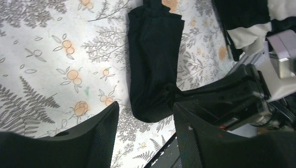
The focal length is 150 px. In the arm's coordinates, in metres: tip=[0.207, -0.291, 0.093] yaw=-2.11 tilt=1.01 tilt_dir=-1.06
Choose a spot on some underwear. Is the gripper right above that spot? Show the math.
Underwear: pixel (153, 52)
Going straight down, the gripper lands at: (109, 96)
Gap right in the picture ≈ 0.065 m
Gap up in the picture ≈ 0.067 m
Picture right, in the arm's axes = (cos(yaw), sin(yaw)) = (cos(-2.11), sin(-2.11)) = (-0.513, -0.858)
Picture up, in the arm's axes = (-sin(yaw), cos(yaw)) = (0.858, -0.513)
Move = gap right · picture right + gap up · picture up = 0.065 · (-0.513, -0.858) + 0.067 · (0.858, -0.513) = (0.024, -0.090) m
Goal = tip + move = (0.207, -0.291) + (0.024, -0.090) = (0.231, -0.381) m
Distance to move = √(0.024² + (-0.090)²) = 0.093 m
Lined up (within 0.02 m)? 0.093 ≥ 0.02, so no
